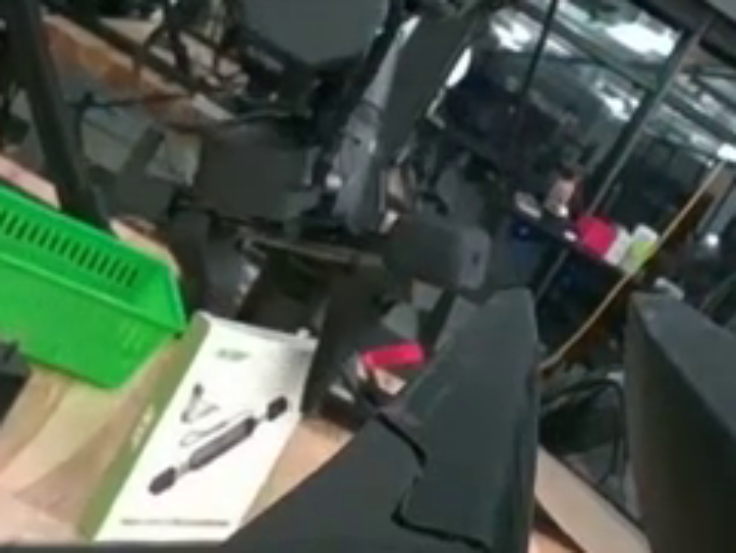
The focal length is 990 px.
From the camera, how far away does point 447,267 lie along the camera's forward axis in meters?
0.47

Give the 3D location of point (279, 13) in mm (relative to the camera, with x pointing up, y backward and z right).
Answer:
(113, -426, -37)

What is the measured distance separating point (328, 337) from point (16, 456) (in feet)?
0.53

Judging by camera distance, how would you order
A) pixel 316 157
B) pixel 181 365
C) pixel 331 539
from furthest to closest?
pixel 181 365 > pixel 316 157 > pixel 331 539

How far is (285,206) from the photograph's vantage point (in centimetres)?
43.6

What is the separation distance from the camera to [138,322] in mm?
621

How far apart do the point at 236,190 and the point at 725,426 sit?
391 millimetres

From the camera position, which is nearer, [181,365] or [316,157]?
[316,157]

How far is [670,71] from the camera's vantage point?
405.2 centimetres

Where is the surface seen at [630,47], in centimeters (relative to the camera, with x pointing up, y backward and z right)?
(96.9, -405.5, 111.3)

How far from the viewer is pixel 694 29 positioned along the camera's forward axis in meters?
4.03

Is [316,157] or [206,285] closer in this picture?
[316,157]

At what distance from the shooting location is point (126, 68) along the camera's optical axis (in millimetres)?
1857

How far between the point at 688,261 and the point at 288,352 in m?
3.87

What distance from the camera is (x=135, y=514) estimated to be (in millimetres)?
502

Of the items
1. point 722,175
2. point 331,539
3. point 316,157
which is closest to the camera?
point 331,539

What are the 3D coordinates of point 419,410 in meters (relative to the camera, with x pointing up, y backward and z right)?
(-0.010, -0.078, 0.004)

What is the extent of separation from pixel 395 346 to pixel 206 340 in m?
0.39

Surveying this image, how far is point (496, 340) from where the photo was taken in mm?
91

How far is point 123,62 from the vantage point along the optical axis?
1.86 metres

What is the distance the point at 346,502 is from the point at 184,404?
427 mm

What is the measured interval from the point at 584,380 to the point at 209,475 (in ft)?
0.63
